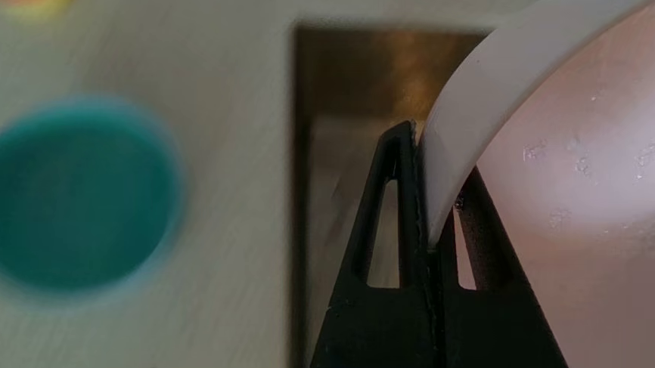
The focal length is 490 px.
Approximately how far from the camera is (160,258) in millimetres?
324

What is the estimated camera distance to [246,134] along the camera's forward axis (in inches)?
13.84

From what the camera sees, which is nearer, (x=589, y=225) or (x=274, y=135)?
(x=589, y=225)

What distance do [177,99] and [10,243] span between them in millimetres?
135

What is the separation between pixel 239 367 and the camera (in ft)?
1.038

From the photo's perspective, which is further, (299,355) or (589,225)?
(299,355)

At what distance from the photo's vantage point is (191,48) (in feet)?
1.203

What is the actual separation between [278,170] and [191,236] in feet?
0.235

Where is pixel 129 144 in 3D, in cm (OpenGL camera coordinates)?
(-13.2, 2.7, -34.1)

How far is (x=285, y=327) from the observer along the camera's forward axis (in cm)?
32.3

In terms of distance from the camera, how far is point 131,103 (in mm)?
353

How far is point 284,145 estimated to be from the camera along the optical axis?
353 mm

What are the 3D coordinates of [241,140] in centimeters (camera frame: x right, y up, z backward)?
(-5.9, 3.1, -35.0)

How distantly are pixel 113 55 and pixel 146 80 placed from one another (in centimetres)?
3.1

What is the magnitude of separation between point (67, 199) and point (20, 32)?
0.131m

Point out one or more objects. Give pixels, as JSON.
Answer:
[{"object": "bowl", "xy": [637, 185]}]

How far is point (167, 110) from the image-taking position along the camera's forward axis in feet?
1.157
